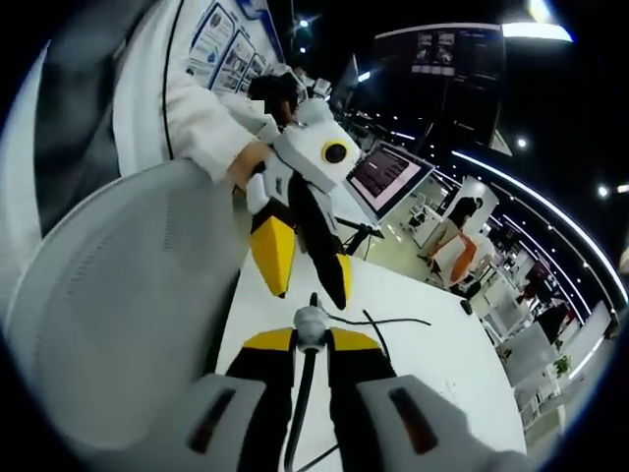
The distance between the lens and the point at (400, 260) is 286.2cm.
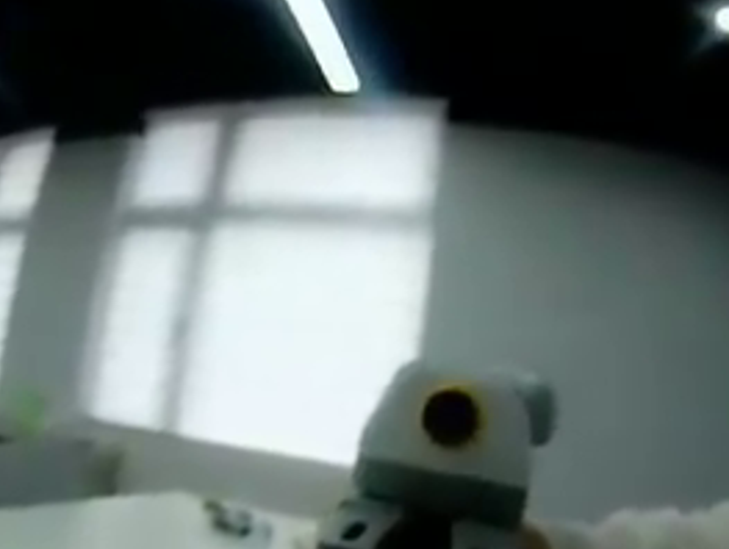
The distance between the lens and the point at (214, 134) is 297.8cm.
